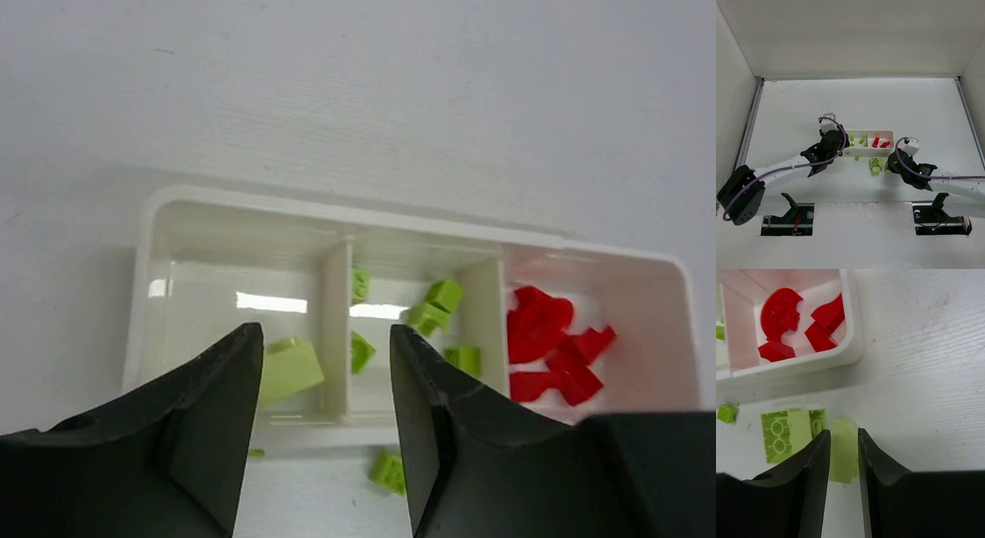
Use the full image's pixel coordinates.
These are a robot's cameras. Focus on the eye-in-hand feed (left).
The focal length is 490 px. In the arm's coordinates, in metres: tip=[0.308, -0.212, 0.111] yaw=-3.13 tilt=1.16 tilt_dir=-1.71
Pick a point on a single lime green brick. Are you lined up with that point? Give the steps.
Single lime green brick: at (291, 368)
Spot straight below the gripper: (284, 355)
Offset right in the image ≈ 0.003 m
Offset up in the image ≈ -0.005 m
Image right, in the arm's axes = (cos(yaw), sin(yaw)) = (cos(-3.13), sin(-3.13)) = (-1.000, -0.012)
Image up, in the arm's axes = (-sin(yaw), cos(yaw)) = (0.012, -1.000)
Move = offset right × image right + offset up × image up = 0.003 × (-1.000, -0.012) + (-0.005) × (0.012, -1.000) = (-0.003, 0.005) m
Target = tip + move = (0.308, -0.212) + (-0.003, 0.005) = (0.305, -0.207) m
Distance to move = √((-0.003)² + 0.005²) = 0.006 m
Lined up (within 0.02 m)? 0.006 < 0.02, so yes
